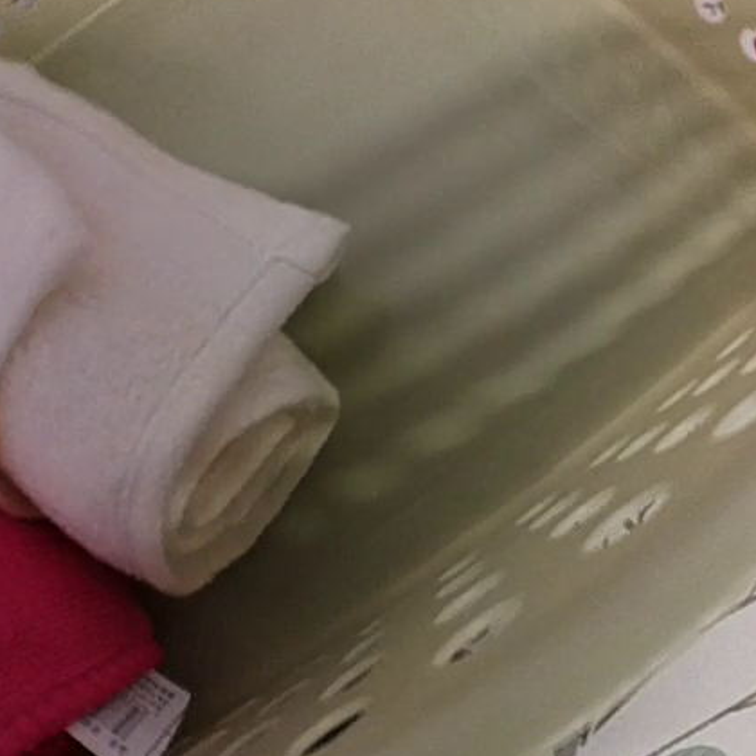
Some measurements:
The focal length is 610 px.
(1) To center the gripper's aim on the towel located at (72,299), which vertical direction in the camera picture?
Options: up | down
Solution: up
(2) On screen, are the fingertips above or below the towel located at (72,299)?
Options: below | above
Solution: below
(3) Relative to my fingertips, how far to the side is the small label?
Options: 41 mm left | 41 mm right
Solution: 41 mm left
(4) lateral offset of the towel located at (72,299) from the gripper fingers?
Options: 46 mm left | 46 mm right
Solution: 46 mm left
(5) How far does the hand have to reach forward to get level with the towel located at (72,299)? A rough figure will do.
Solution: 9 mm
